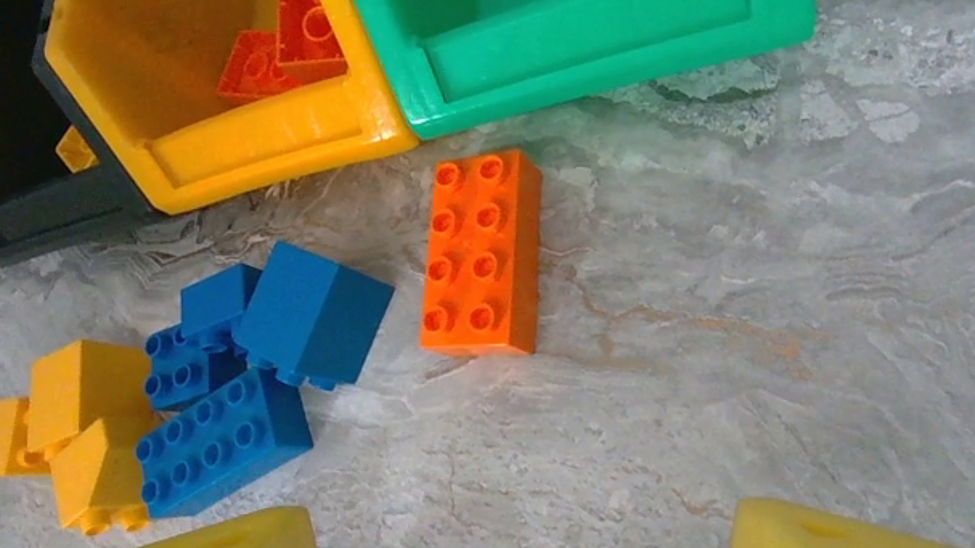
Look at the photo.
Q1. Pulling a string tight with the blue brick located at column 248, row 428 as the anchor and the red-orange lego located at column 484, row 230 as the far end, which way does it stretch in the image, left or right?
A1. right

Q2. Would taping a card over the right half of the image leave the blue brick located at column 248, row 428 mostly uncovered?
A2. yes

